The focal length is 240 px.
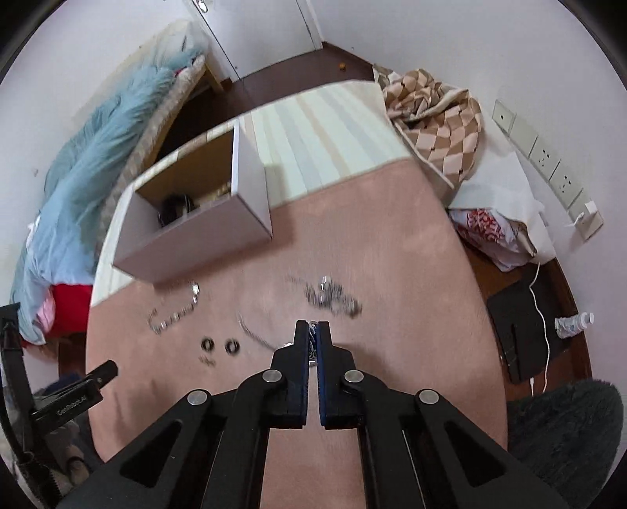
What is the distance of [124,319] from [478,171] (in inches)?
32.17

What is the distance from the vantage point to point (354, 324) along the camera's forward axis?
17.8 centimetres

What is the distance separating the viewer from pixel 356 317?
7.10 inches

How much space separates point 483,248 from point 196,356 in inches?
25.29

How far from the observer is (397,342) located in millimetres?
164

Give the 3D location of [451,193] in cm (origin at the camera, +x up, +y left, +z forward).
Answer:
(19.0, -36.4, 53.4)

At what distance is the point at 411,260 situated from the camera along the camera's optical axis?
18.5 centimetres

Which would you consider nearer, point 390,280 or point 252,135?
point 390,280

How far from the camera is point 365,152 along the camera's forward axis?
247 millimetres

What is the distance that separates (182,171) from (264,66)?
230.6 cm

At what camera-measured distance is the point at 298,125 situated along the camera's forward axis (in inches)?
12.05

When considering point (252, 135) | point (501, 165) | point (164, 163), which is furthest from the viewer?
point (501, 165)

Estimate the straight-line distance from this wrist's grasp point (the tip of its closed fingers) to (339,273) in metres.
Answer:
0.08

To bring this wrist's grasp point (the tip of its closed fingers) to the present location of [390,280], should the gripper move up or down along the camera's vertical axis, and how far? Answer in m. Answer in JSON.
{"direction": "up", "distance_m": 0.025}

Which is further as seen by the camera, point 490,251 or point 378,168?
point 490,251

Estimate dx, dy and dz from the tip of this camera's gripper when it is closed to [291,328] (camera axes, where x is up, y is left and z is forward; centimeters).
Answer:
(-1.4, 1.7, 6.3)

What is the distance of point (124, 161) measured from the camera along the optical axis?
20.42 inches

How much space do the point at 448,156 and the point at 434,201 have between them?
44.1 centimetres

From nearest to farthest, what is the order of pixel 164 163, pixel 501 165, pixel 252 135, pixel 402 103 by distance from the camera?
1. pixel 252 135
2. pixel 164 163
3. pixel 501 165
4. pixel 402 103

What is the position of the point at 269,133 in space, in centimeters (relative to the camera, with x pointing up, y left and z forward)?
(19.8, 6.3, 31.8)

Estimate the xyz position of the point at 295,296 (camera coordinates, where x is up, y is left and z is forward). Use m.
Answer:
(-0.026, 0.014, 0.202)

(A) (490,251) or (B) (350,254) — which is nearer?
(B) (350,254)

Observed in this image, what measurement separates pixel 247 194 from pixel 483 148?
0.66m

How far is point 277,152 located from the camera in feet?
0.95

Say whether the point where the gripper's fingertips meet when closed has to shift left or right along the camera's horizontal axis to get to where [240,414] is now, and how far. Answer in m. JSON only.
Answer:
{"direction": "left", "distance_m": 0.022}

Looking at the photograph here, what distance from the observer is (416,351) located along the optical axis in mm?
157

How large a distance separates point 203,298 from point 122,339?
0.552 ft
